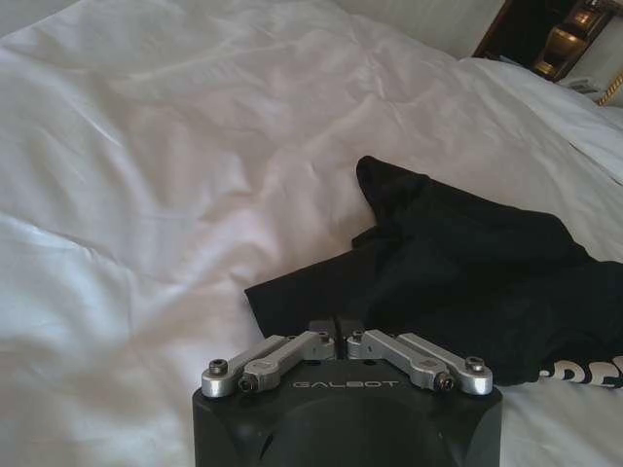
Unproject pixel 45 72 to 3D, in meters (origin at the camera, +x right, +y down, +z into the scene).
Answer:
(-0.214, -0.133, 0.304)

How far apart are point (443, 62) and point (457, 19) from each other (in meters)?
2.520

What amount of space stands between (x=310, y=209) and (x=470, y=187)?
1.000 ft

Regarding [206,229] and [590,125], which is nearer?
[206,229]

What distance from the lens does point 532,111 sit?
123.8 cm

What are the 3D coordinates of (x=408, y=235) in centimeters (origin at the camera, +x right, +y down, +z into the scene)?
(7.7, -0.2, 30.9)

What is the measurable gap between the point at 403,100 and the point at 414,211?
1.645 feet

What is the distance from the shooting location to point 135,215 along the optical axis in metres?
0.261

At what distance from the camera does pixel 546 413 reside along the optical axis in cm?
27.3

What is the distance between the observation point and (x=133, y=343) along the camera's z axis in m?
0.213

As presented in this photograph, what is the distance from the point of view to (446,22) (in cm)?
326.3

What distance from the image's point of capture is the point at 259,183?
0.348 meters

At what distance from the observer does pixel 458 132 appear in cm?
70.8

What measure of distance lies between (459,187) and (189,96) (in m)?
0.363

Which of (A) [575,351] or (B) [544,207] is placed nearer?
(A) [575,351]

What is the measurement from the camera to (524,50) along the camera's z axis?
3.093 meters

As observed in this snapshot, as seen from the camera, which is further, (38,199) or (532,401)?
(532,401)

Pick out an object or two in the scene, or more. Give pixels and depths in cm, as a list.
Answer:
- black cloth (458,282): 31.0 cm
